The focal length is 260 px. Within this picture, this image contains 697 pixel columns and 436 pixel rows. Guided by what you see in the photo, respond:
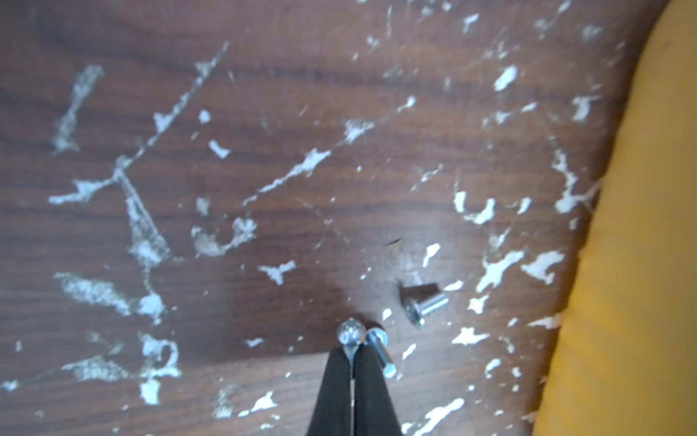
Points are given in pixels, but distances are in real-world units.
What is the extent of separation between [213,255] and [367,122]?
0.215 ft

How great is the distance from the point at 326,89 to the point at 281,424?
126 mm

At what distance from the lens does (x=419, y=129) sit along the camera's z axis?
3.30 inches

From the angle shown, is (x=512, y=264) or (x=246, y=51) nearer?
(x=246, y=51)

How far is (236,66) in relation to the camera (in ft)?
0.23

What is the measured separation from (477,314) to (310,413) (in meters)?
0.08

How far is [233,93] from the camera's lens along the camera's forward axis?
0.241 ft

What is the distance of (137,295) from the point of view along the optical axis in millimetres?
87

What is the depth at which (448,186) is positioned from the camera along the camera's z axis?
3.57 inches

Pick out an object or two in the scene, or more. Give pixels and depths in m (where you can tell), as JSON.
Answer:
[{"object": "tray wall", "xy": [631, 266]}, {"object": "screw", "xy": [350, 332], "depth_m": 0.096}]

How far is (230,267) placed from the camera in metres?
0.09

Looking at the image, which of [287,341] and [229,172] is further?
[287,341]

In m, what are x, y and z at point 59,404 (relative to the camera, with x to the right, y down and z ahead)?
(-0.107, 0.064, 0.094)

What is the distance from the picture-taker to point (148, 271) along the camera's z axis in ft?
0.28

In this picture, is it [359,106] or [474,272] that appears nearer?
[359,106]

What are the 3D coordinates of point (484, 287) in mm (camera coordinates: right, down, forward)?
(55, 26, 105)

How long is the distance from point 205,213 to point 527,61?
11.3 centimetres

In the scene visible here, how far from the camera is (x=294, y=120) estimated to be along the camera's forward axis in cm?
7.8
